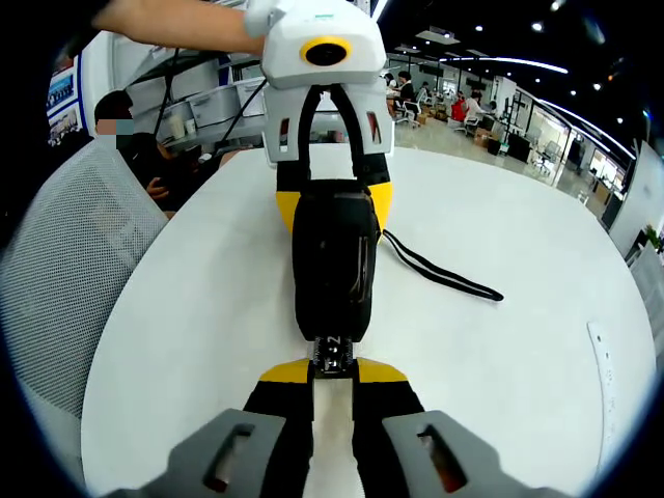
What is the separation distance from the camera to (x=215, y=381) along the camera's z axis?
11.7cm

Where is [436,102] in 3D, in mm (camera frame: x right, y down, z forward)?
(2529, -3896, 4076)

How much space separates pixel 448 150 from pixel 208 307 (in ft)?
11.670

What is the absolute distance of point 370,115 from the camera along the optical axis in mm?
129

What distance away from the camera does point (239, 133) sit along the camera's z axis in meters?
0.833

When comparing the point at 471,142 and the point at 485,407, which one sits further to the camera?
the point at 471,142

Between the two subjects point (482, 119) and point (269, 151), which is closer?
point (269, 151)

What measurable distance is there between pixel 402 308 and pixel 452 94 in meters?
6.251

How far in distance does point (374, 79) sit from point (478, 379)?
0.222 meters

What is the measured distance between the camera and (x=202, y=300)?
0.537ft

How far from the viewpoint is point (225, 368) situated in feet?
0.410

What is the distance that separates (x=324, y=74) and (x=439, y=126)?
537.7cm

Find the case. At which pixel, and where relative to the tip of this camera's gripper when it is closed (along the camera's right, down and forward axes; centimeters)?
(332,254), offset (-0.6, -6.3, -1.6)

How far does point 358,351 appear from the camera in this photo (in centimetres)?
13.8

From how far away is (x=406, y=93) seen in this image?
10.319 ft

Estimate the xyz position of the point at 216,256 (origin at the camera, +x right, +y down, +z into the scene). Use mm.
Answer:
(-122, 0, 201)

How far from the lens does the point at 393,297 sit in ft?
0.551
